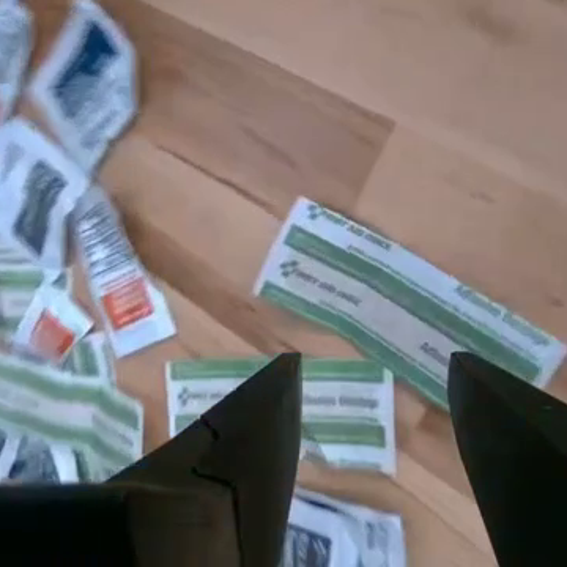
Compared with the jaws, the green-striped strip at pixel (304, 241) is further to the left in the image.
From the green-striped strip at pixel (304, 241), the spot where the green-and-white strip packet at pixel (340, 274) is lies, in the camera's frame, 1.2 cm to the right, 1.1 cm down and 0.4 cm back.
